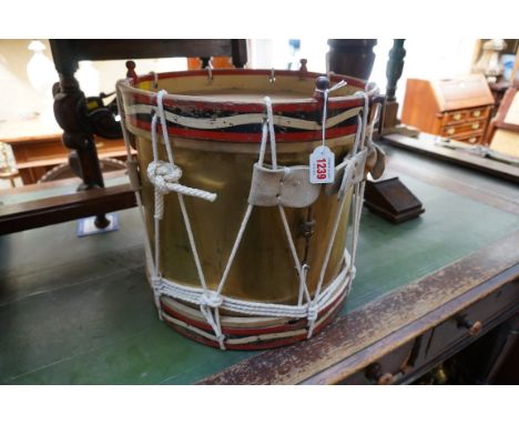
- the brass drum how wide
- About 41.7 cm
- What does the auction lot tag measure lengthwise?
- About 5.2 cm
- the rope knot near column 163, row 174, width
- About 4.9 cm
- teleop here, will the drum shell fit between the pads at 50 cm open?
- Yes
- To pick up the auction lot tag, how wide is it across?
- About 3.4 cm
- Find the real distance, not the image one, between the auction lot tag near column 322, row 165 and the drum shell near column 225, row 219.
- About 16.4 cm
- Q: distance between the rope knot near column 163, row 174 and the brass drum near column 222, row 189?
- About 8.7 cm
